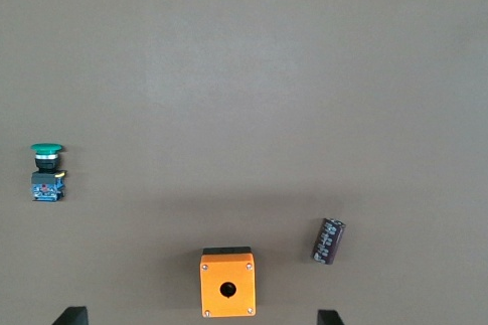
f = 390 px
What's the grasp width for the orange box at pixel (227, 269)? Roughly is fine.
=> 3 inches.
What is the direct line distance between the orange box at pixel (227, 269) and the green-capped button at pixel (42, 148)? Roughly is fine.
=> 12 inches.
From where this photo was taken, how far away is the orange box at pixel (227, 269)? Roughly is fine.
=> 20 inches.
